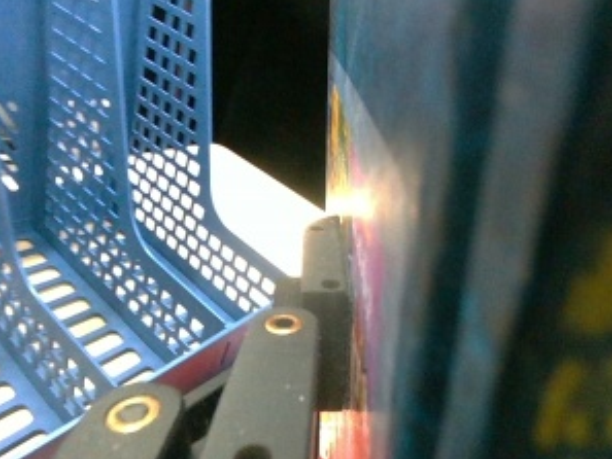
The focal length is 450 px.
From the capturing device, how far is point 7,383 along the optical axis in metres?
0.31

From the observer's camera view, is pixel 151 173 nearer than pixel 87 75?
No

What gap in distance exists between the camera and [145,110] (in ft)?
1.48

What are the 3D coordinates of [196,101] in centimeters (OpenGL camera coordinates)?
(-9.6, 11.3, -39.6)

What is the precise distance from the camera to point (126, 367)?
357 mm

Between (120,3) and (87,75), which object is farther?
(120,3)

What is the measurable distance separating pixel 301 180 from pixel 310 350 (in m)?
1.53

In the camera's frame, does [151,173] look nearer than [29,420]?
No

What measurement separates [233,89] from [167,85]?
4.215 feet

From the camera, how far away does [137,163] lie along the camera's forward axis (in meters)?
0.46

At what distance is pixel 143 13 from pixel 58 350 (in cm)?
29.4

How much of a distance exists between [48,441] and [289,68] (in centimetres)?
144.1

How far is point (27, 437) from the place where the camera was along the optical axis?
0.956 feet

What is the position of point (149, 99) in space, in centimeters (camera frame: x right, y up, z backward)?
(-14.8, 12.3, -42.3)

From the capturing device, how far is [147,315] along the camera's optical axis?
377mm

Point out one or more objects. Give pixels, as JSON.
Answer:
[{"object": "book", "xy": [518, 184]}]

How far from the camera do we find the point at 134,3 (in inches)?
15.67

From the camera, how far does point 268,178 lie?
0.72 m
